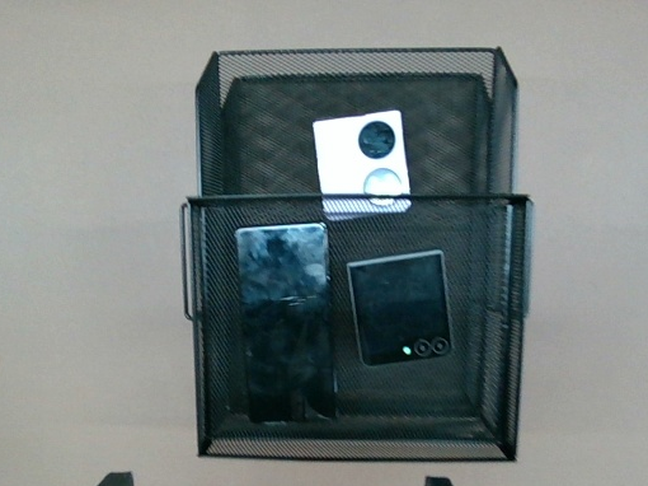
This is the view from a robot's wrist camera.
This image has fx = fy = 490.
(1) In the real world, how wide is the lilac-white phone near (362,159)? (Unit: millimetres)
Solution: about 76mm
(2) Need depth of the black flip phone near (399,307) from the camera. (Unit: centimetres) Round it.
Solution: about 38cm
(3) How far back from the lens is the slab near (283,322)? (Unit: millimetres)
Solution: about 413mm
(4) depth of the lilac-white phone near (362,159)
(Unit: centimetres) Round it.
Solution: about 42cm
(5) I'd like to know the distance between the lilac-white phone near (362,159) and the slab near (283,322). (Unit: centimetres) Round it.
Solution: about 15cm
